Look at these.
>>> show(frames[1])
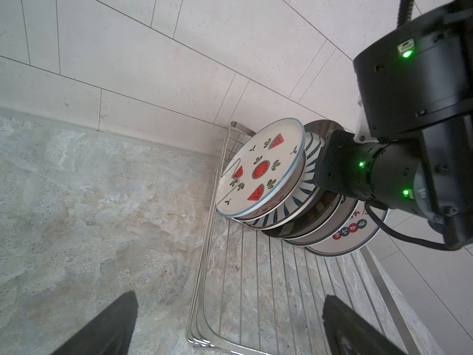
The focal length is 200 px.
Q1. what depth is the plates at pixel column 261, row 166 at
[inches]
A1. 14.4 inches

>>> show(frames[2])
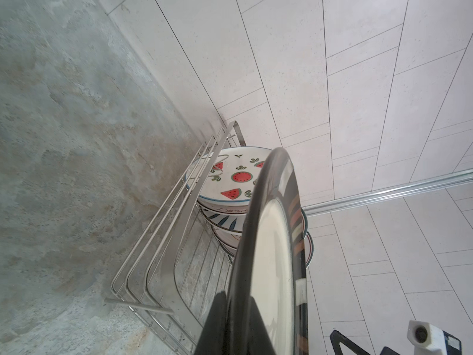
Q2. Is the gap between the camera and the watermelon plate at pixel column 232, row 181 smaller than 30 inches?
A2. yes

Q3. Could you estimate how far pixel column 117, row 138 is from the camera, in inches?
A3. 10.8 inches

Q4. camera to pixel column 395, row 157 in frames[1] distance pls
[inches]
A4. 6.3 inches

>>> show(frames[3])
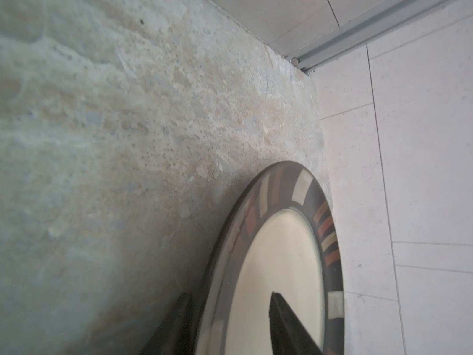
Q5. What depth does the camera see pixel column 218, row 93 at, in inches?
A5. 5.3 inches

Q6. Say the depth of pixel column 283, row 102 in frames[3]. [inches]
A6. 8.6 inches

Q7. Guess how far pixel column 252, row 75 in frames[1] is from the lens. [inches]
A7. 17.9 inches

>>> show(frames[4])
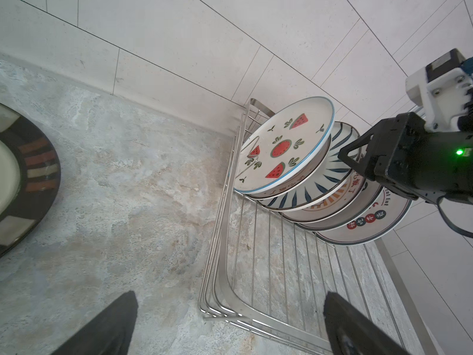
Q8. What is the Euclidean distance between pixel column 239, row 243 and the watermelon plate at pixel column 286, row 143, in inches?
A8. 6.9 inches

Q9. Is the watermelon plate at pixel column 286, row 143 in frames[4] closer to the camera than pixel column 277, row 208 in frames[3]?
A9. no

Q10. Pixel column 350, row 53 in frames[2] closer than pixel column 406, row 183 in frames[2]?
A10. yes

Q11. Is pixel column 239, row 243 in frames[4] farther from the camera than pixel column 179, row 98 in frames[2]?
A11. no

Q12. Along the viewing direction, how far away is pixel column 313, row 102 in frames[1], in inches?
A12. 22.1 inches

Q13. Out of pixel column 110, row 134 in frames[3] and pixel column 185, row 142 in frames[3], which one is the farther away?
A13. pixel column 185, row 142 in frames[3]

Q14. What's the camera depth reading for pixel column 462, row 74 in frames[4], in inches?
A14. 8.3 inches

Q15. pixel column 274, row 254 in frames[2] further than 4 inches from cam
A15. yes

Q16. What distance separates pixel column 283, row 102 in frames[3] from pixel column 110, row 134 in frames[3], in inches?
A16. 7.2 inches

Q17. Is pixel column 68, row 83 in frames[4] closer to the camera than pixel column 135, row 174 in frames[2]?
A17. no

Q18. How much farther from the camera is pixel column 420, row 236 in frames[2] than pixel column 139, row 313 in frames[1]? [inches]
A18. 18.2 inches

